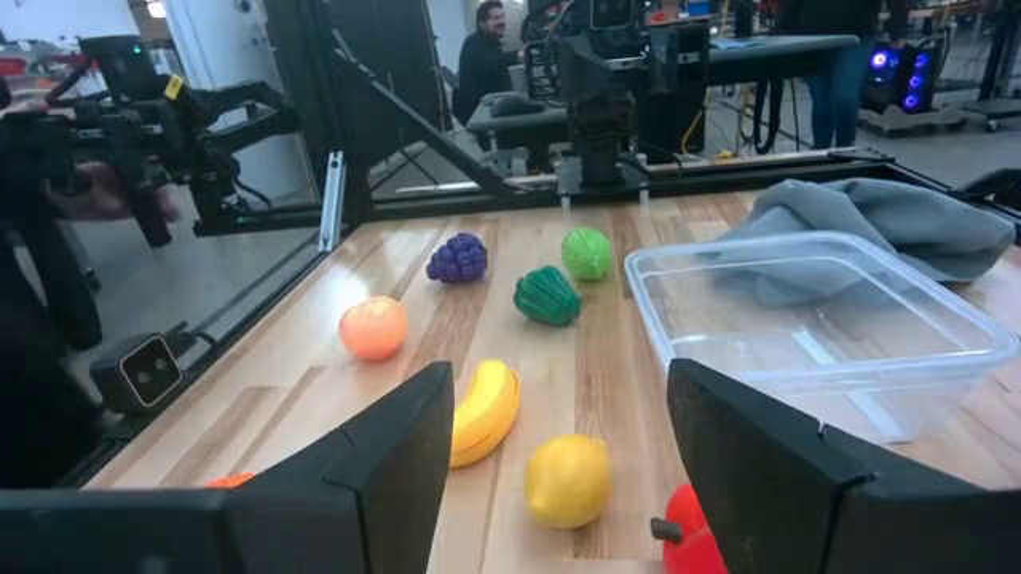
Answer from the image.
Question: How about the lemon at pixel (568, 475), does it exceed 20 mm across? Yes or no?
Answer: Yes

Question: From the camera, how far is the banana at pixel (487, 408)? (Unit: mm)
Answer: 312 mm

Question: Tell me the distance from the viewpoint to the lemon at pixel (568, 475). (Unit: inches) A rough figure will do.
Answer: 10 in

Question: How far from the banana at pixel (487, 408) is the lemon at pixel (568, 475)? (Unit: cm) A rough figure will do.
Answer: 8 cm

